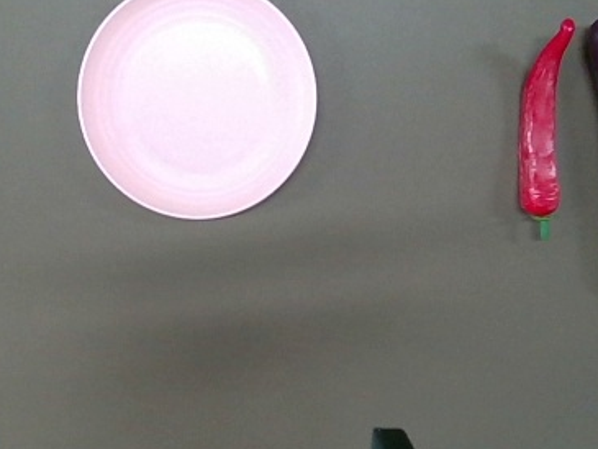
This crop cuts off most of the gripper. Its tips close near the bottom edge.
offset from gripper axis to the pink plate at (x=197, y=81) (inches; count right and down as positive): [-0.6, -5.2]
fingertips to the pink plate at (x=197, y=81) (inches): 16.1
